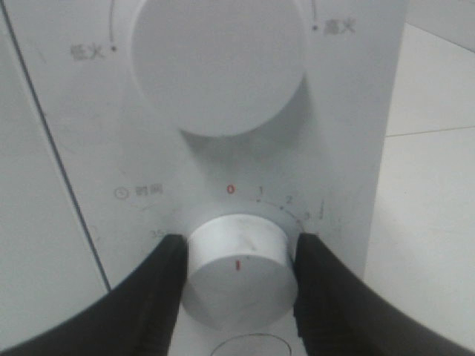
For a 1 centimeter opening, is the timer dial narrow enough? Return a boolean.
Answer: False
